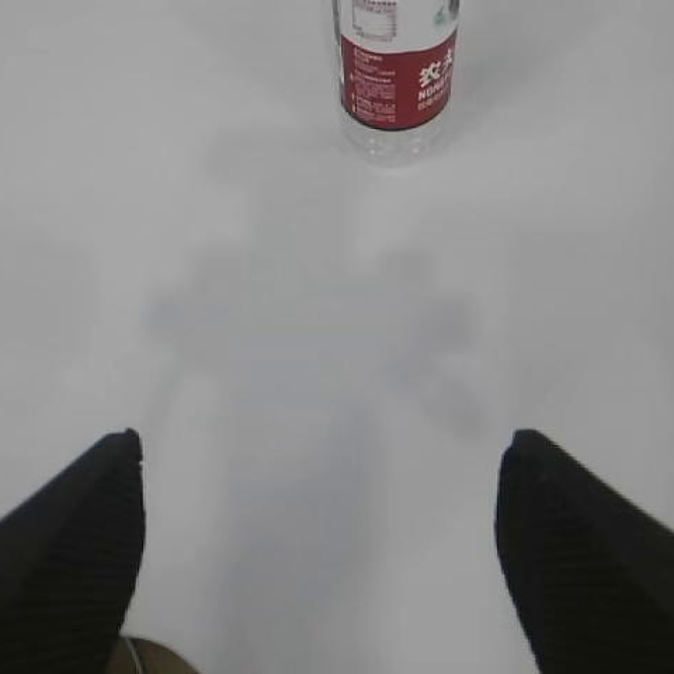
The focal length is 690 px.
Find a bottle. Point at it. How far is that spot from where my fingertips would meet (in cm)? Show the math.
Where the fingertips would meet: pixel (315, 456), depth ≈ 12.1 cm
Bottle: pixel (395, 48), depth ≈ 32.9 cm
Ahead = object depth − fingertip depth = 32.9 − 12.1 = 20.8 cm
Right of the fingertips ≈ 3.6 cm
Down from the fingertips ≈ -15.1 cm
Total distance = √(ahead² + right² + down²) = √(20.8² + 3.6² + (-15.1)²) = 26.0 cm
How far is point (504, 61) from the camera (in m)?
0.442
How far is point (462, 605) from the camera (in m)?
0.302
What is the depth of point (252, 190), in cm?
41.7
